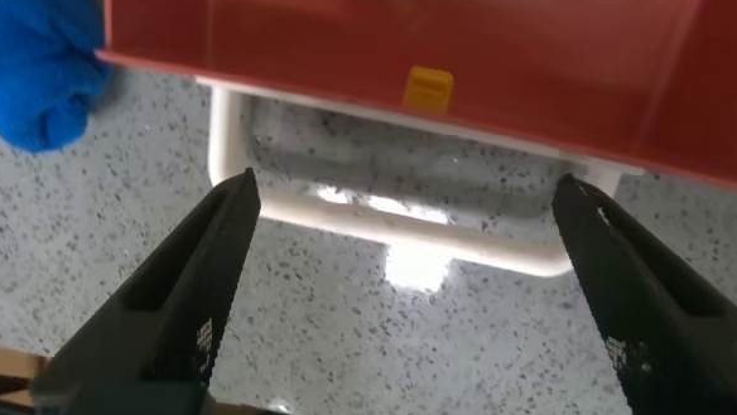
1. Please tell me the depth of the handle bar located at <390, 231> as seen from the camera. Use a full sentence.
The camera is separated from the handle bar located at <390, 231> by 159 mm.
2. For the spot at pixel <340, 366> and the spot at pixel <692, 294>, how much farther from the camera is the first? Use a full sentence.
Seen from the camera, the spot at pixel <340, 366> lies further off than the spot at pixel <692, 294> by about 143 mm.
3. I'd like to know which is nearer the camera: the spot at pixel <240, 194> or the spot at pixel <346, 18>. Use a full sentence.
Looking at the spot at pixel <240, 194> and the spot at pixel <346, 18>, the camera sits closer to the spot at pixel <240, 194>.
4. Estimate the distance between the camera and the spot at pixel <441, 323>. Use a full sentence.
Looking through the camera, the spot at pixel <441, 323> is about 209 mm away.
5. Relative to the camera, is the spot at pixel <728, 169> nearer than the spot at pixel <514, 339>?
yes
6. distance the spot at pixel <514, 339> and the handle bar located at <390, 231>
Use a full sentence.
Between the spot at pixel <514, 339> and the handle bar located at <390, 231>, the distance is 101 mm.
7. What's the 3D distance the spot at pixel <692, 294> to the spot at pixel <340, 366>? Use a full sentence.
distance from the spot at pixel <692, 294> to the spot at pixel <340, 366> is roughly 178 mm
